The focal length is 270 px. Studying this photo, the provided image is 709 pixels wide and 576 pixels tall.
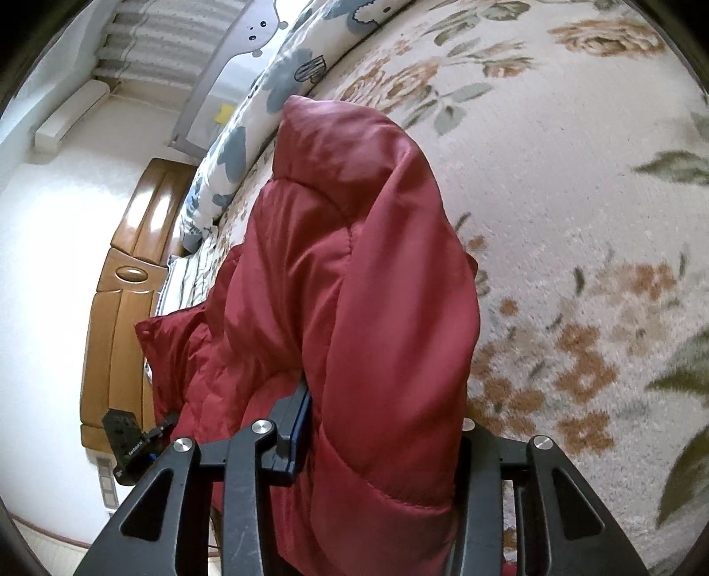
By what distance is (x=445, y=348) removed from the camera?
0.075 metres

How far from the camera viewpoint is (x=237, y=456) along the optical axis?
0.208 ft

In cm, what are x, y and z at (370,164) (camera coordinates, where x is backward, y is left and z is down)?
(-9.3, -0.4, -5.3)

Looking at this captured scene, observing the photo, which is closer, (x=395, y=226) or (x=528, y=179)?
(x=395, y=226)

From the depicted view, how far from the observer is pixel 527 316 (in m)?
0.143

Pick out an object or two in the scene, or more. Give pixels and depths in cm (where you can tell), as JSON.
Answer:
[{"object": "wooden headboard", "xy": [120, 275]}, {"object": "cream blanket", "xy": [554, 186], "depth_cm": 13.9}]

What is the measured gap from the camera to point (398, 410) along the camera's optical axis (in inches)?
2.70

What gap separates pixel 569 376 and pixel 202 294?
3.609ft

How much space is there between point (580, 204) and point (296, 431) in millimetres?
197

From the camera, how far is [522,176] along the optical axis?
15.9 centimetres

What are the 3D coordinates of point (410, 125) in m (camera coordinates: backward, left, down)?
(-0.267, -0.060, -0.211)

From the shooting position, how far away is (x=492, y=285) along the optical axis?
0.545 ft

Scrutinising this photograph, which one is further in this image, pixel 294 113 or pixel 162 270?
pixel 162 270

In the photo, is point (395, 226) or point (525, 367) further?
point (525, 367)

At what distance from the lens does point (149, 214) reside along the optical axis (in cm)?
119.1

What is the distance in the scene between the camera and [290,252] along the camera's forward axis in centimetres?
10.8

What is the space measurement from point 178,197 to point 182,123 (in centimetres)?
51.0

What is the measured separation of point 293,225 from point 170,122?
237.5 centimetres
